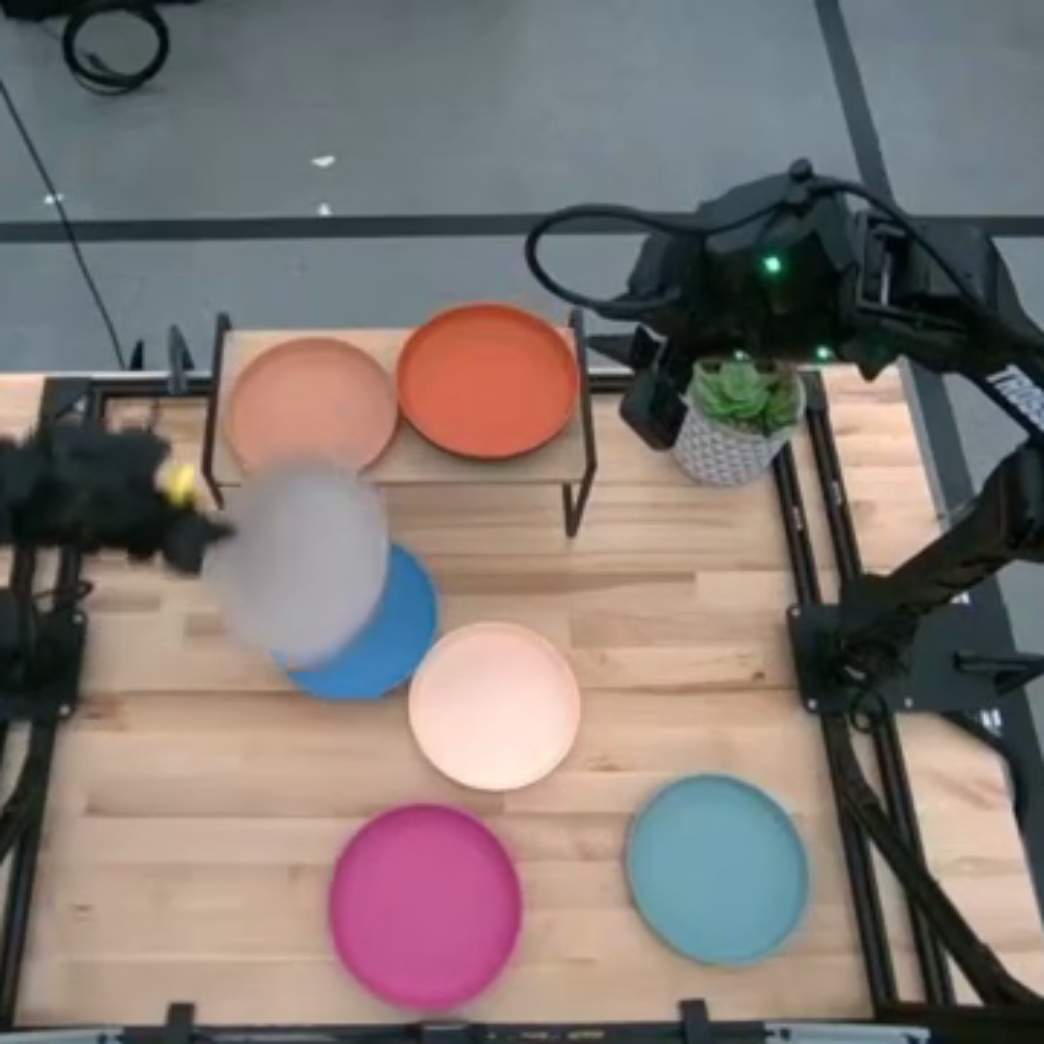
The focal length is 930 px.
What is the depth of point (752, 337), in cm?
60.2
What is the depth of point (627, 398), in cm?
62.6
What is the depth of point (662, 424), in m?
0.631
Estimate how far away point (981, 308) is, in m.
0.512
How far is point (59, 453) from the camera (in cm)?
67.3
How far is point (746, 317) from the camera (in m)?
0.600
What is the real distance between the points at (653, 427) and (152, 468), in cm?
41.6
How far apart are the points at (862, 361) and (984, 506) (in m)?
0.253
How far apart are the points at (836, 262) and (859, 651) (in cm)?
51.1
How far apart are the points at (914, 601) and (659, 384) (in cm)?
40.1
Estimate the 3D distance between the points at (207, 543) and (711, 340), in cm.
41.5
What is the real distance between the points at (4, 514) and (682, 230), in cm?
51.9
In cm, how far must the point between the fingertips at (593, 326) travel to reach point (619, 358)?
4.3
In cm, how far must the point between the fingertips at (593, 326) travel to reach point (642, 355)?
7.9
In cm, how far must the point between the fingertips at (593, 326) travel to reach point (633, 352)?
8.3
